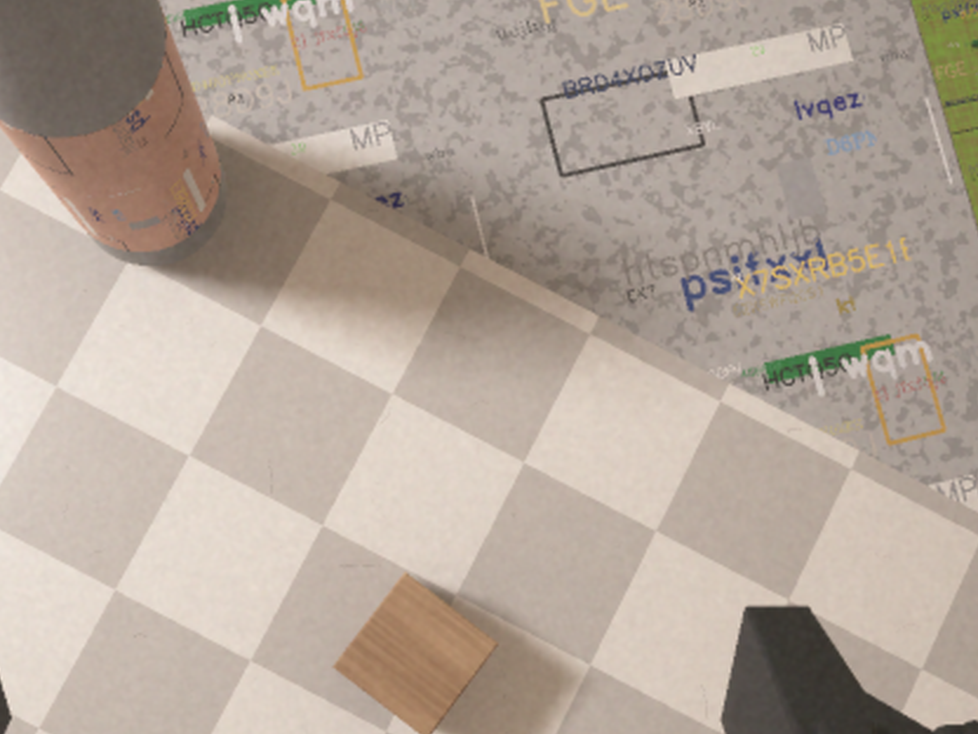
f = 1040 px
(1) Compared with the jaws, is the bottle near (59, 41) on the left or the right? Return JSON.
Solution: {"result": "left"}
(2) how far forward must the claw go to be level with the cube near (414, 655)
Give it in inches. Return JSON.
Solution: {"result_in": 4.8}
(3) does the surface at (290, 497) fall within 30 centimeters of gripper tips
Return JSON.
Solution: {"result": true}
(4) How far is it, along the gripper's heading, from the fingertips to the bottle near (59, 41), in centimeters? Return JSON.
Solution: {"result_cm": 13.3}
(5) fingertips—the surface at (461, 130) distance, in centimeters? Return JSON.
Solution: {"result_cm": 26.7}
